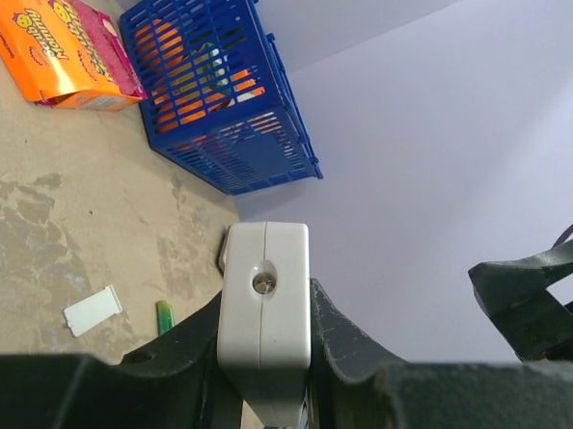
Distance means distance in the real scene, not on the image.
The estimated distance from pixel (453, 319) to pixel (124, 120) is 692 mm.
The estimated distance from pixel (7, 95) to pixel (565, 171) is 905 mm.
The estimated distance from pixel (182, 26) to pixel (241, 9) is 96 mm.
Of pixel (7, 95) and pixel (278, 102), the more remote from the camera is pixel (278, 102).
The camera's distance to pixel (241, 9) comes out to 507 mm.
